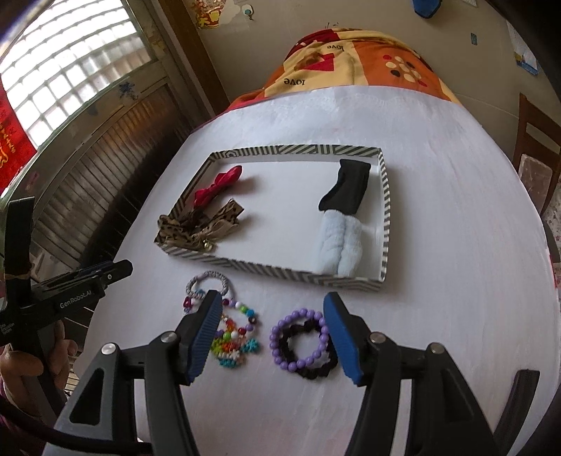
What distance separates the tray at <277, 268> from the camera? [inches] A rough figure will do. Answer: About 9 inches from the camera.
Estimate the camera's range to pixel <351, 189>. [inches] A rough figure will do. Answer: About 10 inches from the camera.
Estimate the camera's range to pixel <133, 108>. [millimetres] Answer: I'd estimate 441 millimetres.
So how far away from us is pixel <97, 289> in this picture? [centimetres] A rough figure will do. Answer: Estimated at 13 centimetres.
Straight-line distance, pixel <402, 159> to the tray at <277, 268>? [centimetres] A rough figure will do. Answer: Around 30 centimetres, point to point.
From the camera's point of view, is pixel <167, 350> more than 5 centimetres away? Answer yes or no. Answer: Yes
